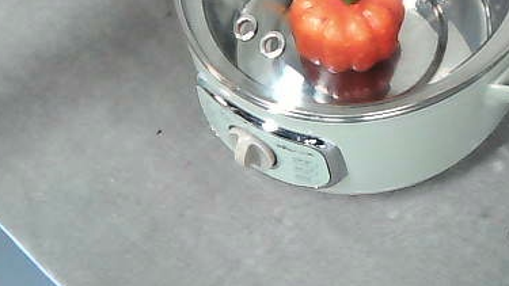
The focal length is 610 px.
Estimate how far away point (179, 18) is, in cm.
40.2
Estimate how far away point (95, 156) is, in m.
0.54
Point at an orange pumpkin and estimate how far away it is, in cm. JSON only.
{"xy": [345, 8], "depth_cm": 41.3}
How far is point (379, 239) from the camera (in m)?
0.47
